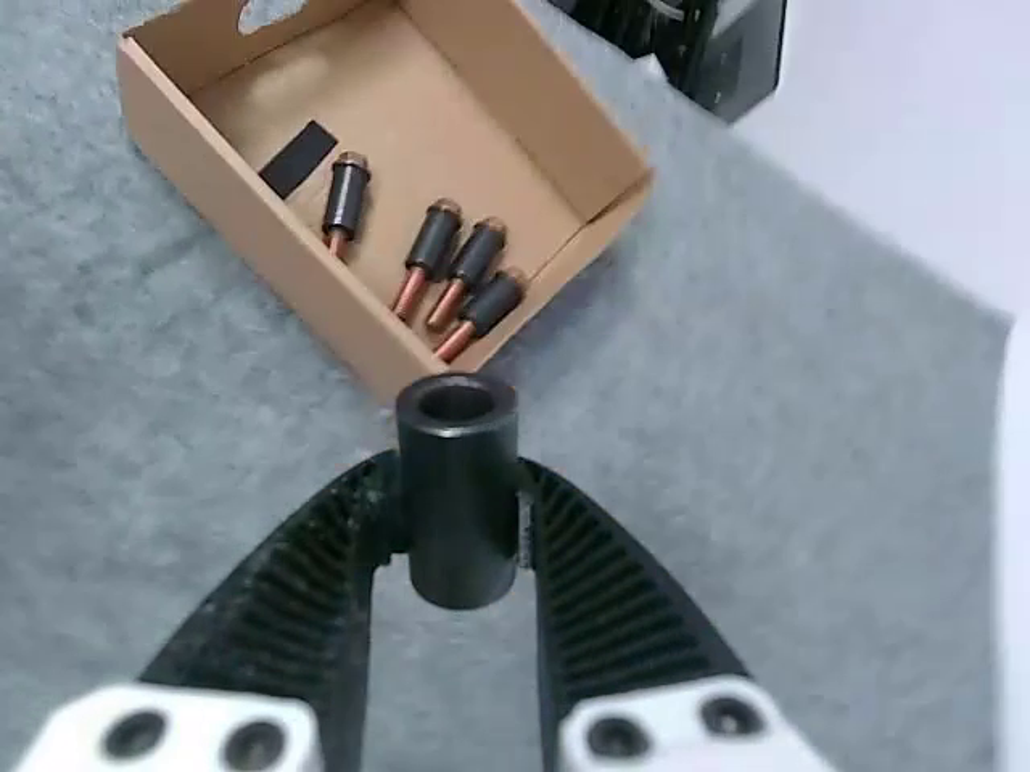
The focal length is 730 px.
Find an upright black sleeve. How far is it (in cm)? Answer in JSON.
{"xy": [462, 484], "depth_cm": 11.9}
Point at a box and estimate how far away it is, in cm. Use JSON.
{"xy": [211, 179], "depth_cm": 31.1}
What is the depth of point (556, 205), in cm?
44.0
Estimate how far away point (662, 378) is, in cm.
45.1
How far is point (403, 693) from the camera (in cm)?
33.5
